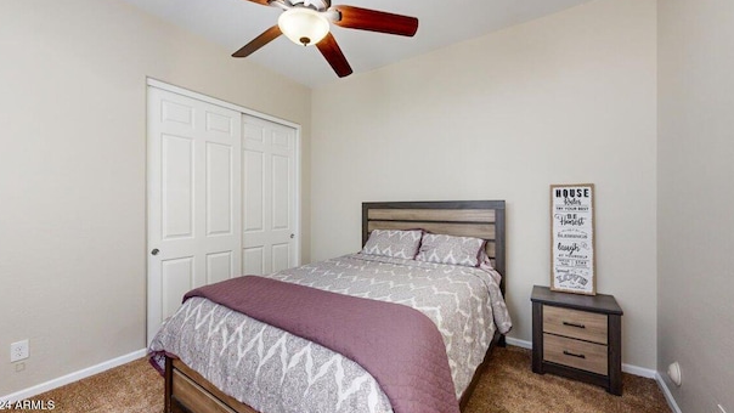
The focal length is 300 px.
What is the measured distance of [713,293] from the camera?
1.27 m

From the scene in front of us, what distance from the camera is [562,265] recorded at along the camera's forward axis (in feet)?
7.39

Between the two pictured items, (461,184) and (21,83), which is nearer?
(21,83)

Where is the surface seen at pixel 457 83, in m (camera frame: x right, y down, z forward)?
(0.86, -1.17, 2.83)

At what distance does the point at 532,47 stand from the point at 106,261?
147 inches

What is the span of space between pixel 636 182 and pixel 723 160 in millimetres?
971

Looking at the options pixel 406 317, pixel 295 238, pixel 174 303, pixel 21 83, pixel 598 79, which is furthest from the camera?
pixel 295 238

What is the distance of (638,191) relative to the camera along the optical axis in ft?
6.80

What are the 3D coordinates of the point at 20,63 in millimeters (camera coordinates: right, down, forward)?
(-2129, -877, 1858)

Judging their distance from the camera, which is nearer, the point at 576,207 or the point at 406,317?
the point at 406,317

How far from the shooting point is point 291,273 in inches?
84.6

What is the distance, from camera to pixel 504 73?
259cm

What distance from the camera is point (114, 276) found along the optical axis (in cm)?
226

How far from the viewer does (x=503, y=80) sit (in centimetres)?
260

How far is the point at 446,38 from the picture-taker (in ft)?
9.00

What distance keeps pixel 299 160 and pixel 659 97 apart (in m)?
3.36

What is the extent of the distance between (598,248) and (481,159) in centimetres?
111

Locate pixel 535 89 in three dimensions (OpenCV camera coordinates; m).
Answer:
(1.40, -0.97, 2.45)

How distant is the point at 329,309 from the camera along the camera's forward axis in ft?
4.51

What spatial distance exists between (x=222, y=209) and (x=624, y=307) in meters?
3.45

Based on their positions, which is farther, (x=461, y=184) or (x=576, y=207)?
(x=461, y=184)

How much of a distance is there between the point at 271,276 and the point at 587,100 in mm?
2675

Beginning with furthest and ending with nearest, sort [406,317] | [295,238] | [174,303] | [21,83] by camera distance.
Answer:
[295,238] → [174,303] → [21,83] → [406,317]
